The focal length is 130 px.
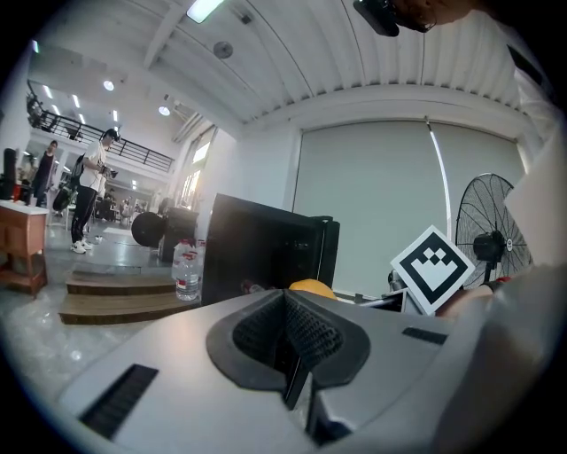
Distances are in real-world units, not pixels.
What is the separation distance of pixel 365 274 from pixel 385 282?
241mm

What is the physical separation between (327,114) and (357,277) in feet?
7.286

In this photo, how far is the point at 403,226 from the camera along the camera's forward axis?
1.148 m

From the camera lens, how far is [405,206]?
115.4cm

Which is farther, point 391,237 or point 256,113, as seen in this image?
point 256,113

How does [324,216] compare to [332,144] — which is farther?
[332,144]

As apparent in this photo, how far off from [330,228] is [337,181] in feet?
4.395

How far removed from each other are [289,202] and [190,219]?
5.835 feet

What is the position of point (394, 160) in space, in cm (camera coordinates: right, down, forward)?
(132.6, -76.4, 124.3)

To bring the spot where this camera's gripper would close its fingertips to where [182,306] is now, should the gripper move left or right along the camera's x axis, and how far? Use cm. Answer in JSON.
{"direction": "left", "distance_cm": 109.8}

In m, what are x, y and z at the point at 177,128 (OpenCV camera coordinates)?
(-5.364, -4.914, 4.864)

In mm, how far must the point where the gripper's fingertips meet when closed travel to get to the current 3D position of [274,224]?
333

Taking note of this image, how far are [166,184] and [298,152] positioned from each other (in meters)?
6.784

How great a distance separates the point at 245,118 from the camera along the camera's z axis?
2148mm

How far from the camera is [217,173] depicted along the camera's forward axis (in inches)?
104.08

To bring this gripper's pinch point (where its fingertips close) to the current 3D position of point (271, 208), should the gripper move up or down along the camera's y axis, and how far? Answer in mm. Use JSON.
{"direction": "up", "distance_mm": 102}

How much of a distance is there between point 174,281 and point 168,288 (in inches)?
5.50

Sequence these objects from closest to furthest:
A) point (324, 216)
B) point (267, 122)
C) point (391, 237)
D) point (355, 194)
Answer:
1. point (324, 216)
2. point (391, 237)
3. point (355, 194)
4. point (267, 122)

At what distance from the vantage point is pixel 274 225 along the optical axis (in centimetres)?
44.5

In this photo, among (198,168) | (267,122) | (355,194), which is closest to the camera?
(355,194)

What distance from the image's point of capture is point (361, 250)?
1.344m

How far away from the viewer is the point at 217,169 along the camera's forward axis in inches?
104.92

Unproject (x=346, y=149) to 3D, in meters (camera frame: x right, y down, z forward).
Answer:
(0.846, -1.008, 1.560)

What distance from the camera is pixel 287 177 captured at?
1.699 meters

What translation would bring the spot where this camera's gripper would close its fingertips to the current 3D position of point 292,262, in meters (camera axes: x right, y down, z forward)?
(0.032, 0.110, 0.452)

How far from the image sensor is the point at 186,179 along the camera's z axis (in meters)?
4.656

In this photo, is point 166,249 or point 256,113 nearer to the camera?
point 166,249
